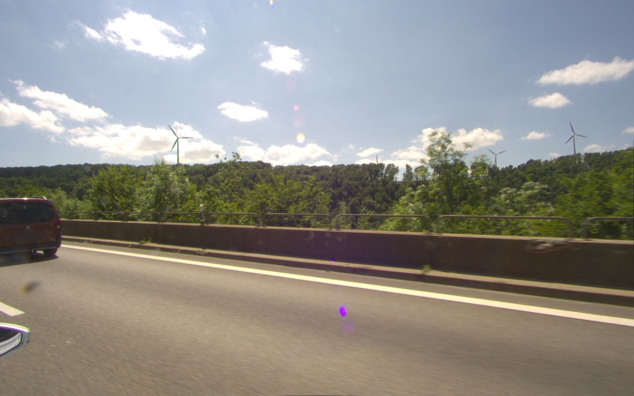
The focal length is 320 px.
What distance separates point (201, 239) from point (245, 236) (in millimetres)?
1991

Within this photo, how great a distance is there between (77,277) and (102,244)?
6.67 metres

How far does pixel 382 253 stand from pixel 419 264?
0.85m

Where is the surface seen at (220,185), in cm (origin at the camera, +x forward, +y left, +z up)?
(3002, 894, 160)

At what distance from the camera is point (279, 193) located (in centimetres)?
1668

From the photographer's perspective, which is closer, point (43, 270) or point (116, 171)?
point (43, 270)

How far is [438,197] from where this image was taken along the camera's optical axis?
20517 millimetres

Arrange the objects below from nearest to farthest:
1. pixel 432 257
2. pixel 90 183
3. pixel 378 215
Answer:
pixel 432 257, pixel 378 215, pixel 90 183

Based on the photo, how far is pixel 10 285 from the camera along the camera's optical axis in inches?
249

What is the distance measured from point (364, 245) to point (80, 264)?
743 cm

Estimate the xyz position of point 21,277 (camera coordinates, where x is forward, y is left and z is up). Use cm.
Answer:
(702, 640, -153)

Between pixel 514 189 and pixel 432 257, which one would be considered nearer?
pixel 432 257

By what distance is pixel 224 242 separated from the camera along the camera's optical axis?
1024 centimetres

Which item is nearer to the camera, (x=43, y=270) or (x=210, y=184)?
(x=43, y=270)

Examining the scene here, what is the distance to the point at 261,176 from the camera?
19534 millimetres

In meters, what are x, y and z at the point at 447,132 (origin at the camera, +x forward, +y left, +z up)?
(19.41, -7.80, 4.11)

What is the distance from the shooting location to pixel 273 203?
19643 mm

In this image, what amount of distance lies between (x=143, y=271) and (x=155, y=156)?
1762 cm

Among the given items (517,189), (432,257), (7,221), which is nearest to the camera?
(432,257)

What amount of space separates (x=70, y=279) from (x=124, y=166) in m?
23.8

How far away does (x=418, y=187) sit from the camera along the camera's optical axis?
803 inches

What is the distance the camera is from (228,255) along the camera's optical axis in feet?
30.4

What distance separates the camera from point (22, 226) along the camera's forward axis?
8854 millimetres
